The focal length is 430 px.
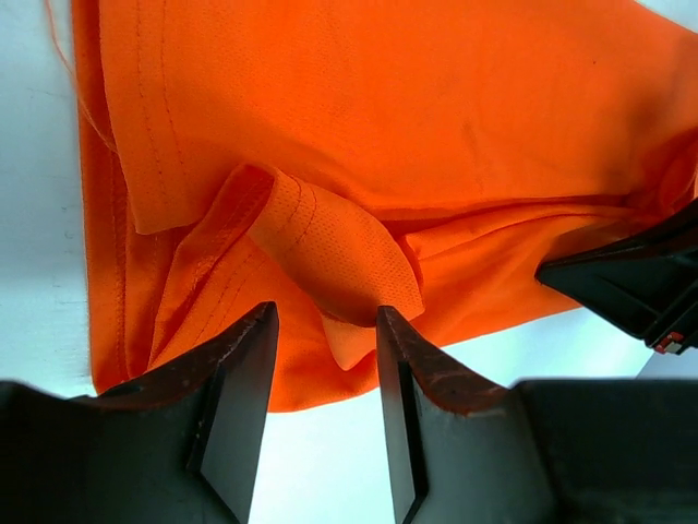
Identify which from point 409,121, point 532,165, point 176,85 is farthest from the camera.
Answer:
point 532,165

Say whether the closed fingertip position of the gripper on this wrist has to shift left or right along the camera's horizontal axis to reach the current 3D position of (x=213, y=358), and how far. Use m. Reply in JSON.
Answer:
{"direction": "left", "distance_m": 0.024}

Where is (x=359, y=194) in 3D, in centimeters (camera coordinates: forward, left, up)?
(18.7, -0.6, 2.7)

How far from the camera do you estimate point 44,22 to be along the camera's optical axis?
113mm

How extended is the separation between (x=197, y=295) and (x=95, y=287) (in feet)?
0.115

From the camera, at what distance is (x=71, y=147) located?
12.9cm

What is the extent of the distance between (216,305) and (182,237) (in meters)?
0.031

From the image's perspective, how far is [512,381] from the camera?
1.370 ft

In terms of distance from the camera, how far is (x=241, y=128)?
14.6cm

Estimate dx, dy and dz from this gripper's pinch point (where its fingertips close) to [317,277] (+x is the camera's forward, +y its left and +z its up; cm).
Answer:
(1.1, 0.5, 1.0)

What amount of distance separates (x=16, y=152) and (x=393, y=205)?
140mm

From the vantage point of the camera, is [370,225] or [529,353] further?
[529,353]

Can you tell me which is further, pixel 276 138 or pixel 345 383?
pixel 345 383

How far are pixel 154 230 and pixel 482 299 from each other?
0.684 ft

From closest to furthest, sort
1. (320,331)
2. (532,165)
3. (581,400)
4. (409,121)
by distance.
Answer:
(581,400), (409,121), (320,331), (532,165)

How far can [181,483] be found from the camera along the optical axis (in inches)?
2.64

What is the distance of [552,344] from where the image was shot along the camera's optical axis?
0.431 metres

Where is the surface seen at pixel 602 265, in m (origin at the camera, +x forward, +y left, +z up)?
(0.298, -0.177, -0.005)

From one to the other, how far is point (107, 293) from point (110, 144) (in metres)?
0.053

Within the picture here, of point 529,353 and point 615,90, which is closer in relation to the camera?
point 615,90

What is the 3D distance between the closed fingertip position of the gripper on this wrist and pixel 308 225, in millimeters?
30

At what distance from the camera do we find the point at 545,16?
20.5cm

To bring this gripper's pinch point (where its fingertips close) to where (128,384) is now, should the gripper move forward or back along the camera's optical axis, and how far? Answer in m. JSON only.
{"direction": "back", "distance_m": 0.070}

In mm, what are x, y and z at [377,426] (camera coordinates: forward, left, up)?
(316, -24, -123)

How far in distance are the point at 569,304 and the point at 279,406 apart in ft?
0.886

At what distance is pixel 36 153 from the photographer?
0.412 feet

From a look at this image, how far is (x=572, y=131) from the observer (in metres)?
0.260
